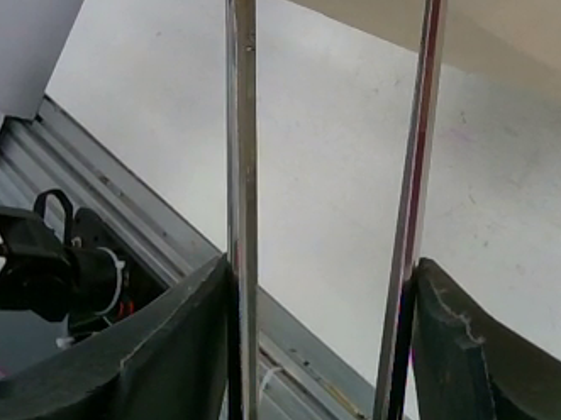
- the spot at pixel (209, 63) depth estimate: 0.649 meters
- camera depth of the spot at pixel (519, 275): 0.426 meters
- camera range to the spot at pixel (224, 227): 0.608 meters
- farthest of the spot at pixel (517, 170) and the spot at pixel (522, 400): the spot at pixel (517, 170)
- camera-to-spot at pixel (387, 273) distance: 0.491 meters
- estimated 3D distance, the spot at pixel (224, 227) to the spot at pixel (517, 170): 0.275 meters
- distance camera to the spot at pixel (65, 407): 0.067 meters
